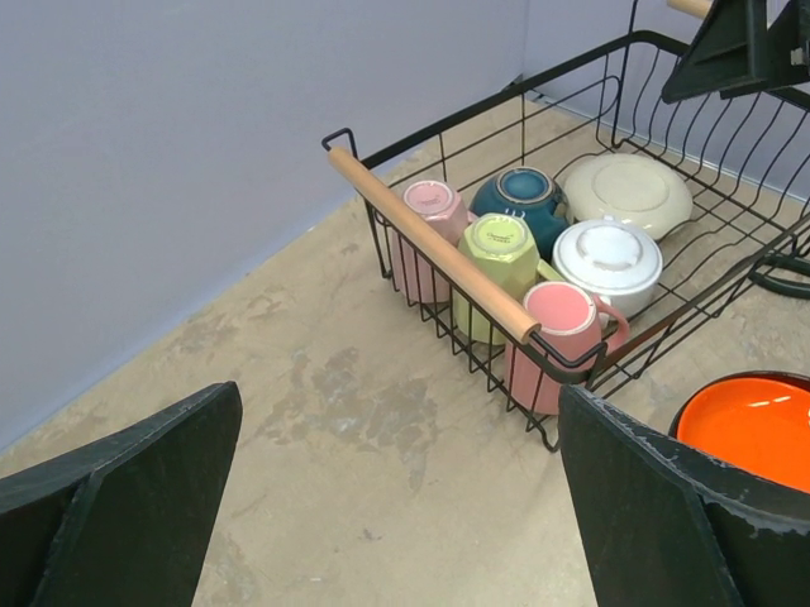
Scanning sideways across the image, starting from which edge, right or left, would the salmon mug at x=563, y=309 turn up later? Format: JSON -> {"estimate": "left"}
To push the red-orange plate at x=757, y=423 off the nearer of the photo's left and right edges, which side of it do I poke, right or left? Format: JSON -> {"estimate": "left"}
